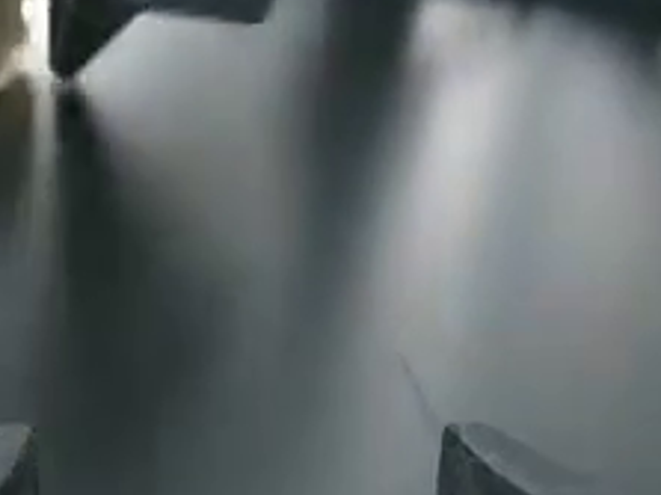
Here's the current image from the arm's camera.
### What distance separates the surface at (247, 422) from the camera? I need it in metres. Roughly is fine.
0.28 metres

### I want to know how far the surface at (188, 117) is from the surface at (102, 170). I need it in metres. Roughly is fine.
0.05 metres

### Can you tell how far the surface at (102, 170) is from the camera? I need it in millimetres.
373 millimetres

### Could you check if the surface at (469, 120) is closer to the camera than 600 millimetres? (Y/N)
Y

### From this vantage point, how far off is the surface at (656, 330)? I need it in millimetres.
336 millimetres

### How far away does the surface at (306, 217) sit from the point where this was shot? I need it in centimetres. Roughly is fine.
36 centimetres

